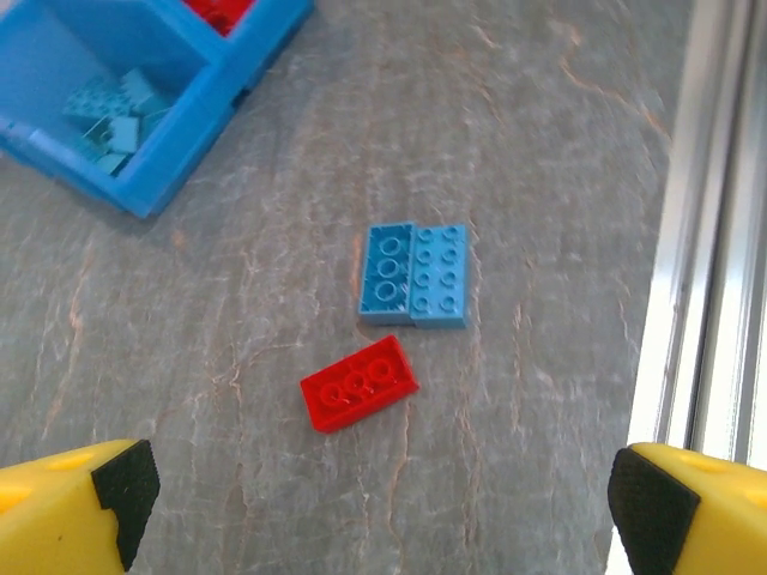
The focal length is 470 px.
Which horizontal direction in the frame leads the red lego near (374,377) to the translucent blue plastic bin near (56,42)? left
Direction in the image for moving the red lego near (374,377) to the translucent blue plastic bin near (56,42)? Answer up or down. up
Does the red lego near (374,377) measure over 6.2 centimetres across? no
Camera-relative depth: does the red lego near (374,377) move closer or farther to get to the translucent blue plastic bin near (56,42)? farther
